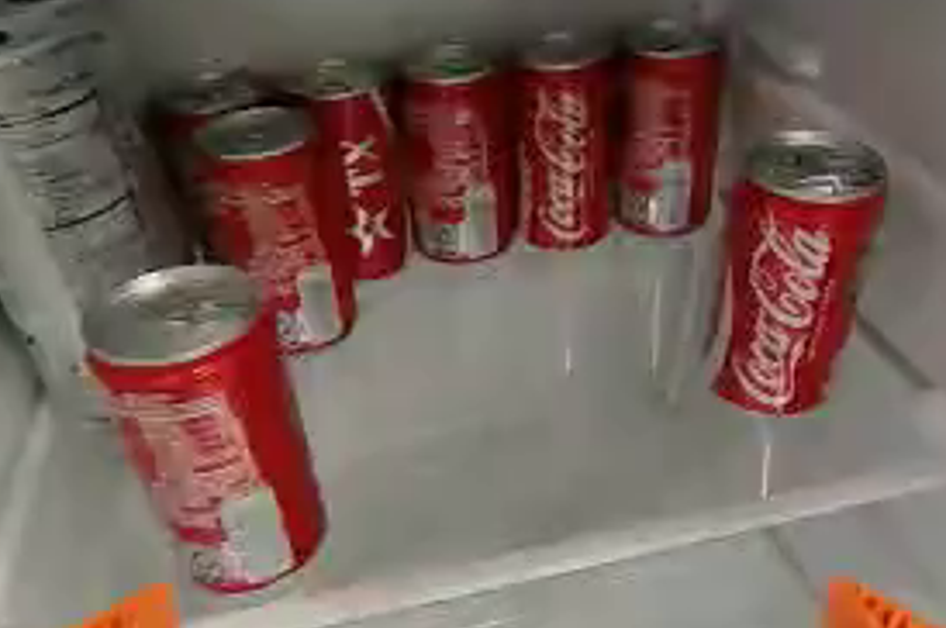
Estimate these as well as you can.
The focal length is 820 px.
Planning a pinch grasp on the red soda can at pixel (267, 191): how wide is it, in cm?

5.9 centimetres.

